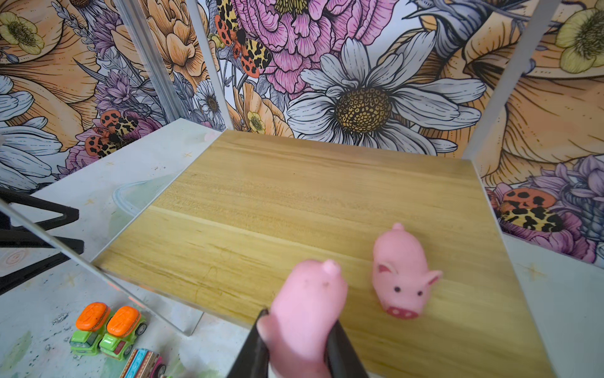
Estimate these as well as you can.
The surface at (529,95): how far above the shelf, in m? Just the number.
0.022
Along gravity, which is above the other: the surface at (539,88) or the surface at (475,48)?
surface at (475,48)
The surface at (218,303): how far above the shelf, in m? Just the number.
0.000
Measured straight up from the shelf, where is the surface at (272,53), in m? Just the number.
0.036
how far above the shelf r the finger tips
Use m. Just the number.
0.034
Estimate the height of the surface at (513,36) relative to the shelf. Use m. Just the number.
0.075
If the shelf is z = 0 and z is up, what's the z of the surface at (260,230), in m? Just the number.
0.000
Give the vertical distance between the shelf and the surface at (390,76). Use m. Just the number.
0.022
